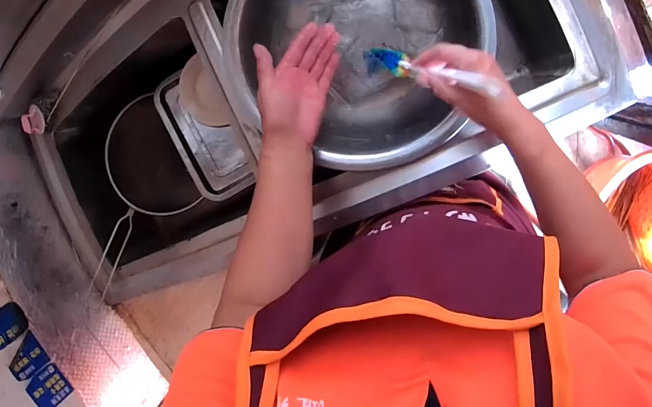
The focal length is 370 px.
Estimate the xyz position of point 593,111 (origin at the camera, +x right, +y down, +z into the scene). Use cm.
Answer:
(34.0, -10.9, 36.4)

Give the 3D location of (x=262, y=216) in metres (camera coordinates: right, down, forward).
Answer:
(-0.065, 0.014, 0.376)

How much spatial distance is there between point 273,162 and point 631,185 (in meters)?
0.807

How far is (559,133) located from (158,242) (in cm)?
139.5

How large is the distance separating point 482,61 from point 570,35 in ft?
0.536

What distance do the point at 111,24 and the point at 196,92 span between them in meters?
0.216

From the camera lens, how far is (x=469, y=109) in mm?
340

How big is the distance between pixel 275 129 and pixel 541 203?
0.286m

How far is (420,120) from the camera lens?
48.1 centimetres

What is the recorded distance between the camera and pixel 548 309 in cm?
17.6

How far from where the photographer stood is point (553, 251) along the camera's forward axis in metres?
0.215

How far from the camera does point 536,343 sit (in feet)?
0.555

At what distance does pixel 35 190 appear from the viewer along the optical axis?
0.601 meters

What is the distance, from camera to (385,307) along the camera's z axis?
0.187m

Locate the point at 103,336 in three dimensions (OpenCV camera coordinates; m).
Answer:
(-0.465, 0.290, 0.638)

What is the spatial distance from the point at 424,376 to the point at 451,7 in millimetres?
427

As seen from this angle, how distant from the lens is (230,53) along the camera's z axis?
0.454 meters

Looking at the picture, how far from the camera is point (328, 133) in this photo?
1.734 ft
